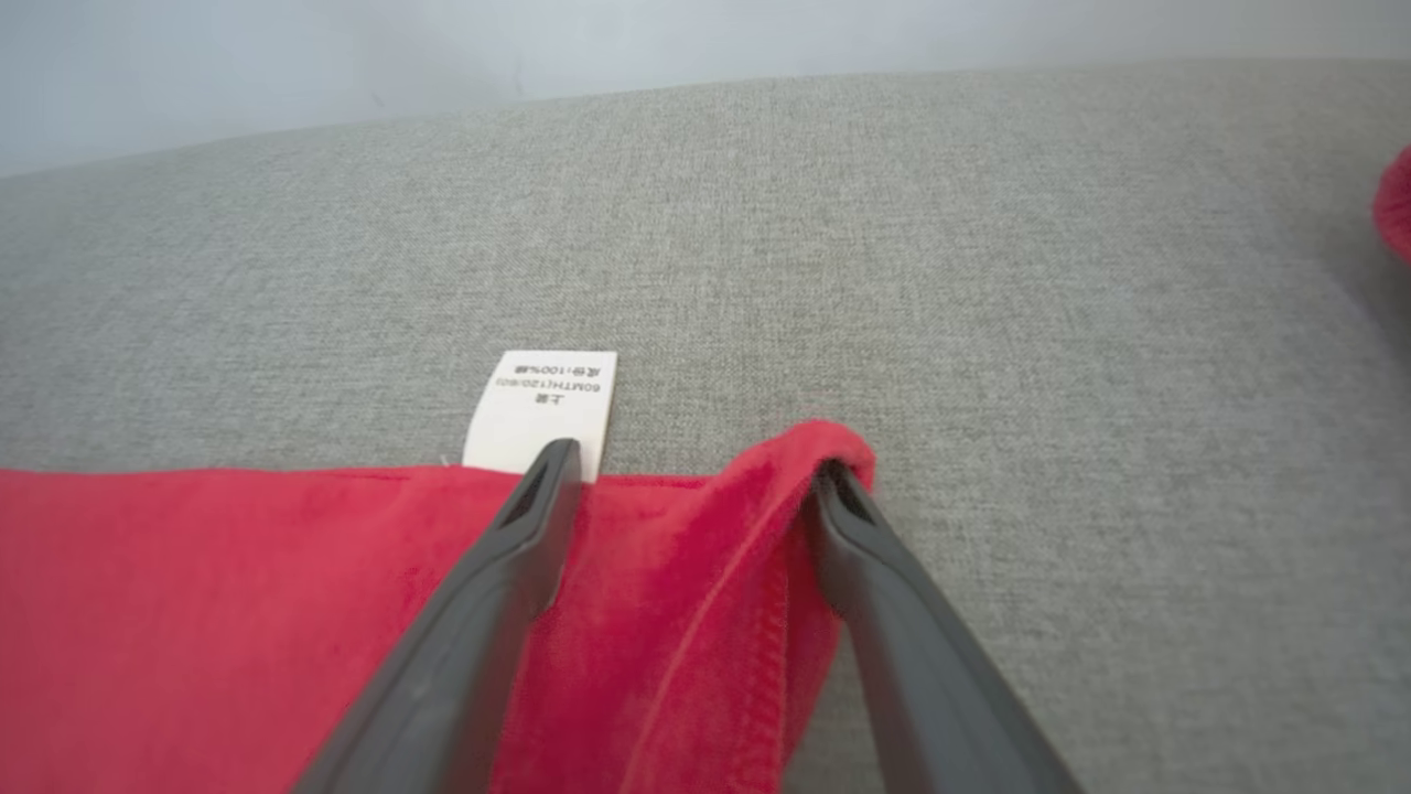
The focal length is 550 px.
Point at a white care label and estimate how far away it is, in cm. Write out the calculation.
Pixel: (540, 409)
Edges: (478, 401), (609, 417)
Size in pixels = √((609 - 478)² + (417 - 401)²) = 132 px
Actual size ≈ 3.0 cm
Distance = focal length × actual size / size in pixels = 550 × 3.0 / 132 = 12.5 cm
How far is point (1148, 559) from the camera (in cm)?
9.7
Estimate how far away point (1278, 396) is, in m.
0.11
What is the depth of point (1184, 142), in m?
0.16
